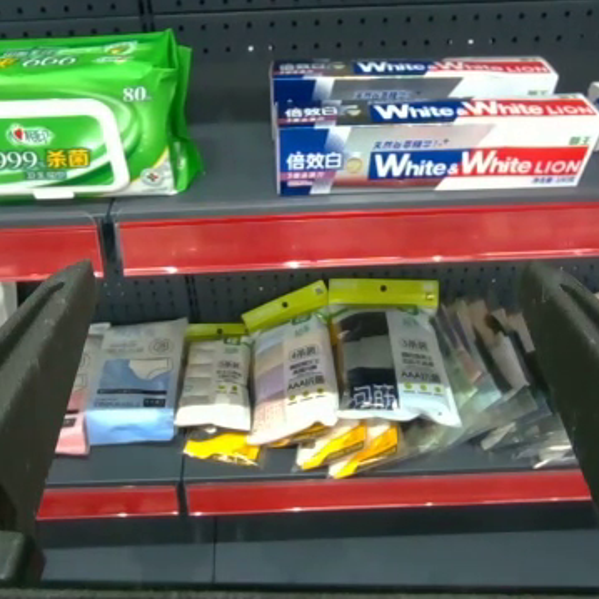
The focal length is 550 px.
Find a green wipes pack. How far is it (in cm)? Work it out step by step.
Location: (47, 117)
Edges: (27, 39), (34, 198)
Apparent size = sqrt((34 - 27)**2 + (198 - 39)**2) = 159 px
Real size ~ 11.1 cm
Distance from the camera = focal length * real size / apparent size = 550 * 11.1 / 159 = 38.4 cm
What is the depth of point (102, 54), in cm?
37.0
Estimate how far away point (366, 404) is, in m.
0.65
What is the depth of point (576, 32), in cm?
58.7
